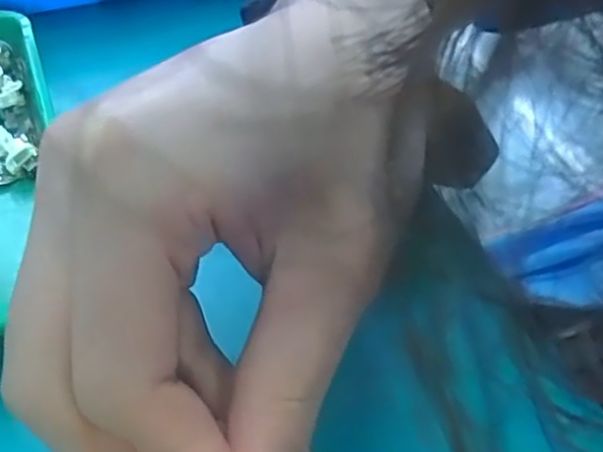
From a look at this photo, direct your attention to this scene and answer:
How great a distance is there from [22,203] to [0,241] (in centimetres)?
2.1

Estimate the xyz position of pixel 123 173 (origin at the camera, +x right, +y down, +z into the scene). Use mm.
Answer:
(-33, -10, 126)

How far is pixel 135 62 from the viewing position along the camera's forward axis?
450 millimetres

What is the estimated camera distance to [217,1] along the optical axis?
439mm

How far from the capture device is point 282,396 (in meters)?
0.154

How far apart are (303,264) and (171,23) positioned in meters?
0.325

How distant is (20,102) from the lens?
30.0 cm

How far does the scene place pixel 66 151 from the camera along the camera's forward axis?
139 mm

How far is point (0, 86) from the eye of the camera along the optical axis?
299 mm

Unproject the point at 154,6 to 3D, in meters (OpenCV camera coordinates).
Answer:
(-0.091, -0.136, 0.423)

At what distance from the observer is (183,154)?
12.9cm

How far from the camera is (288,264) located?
155 millimetres

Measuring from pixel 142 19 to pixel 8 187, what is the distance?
0.193 m

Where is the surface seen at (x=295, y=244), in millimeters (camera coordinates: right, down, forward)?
(-2, 4, 155)

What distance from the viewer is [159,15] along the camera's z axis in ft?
1.408
